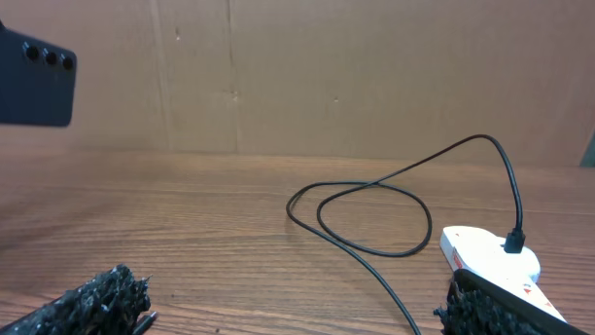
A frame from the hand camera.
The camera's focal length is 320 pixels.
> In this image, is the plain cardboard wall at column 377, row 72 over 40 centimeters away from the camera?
yes
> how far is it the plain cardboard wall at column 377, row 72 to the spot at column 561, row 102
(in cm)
33 centimeters
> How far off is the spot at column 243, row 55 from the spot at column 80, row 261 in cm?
40 centimeters
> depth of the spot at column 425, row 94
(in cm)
57 centimeters
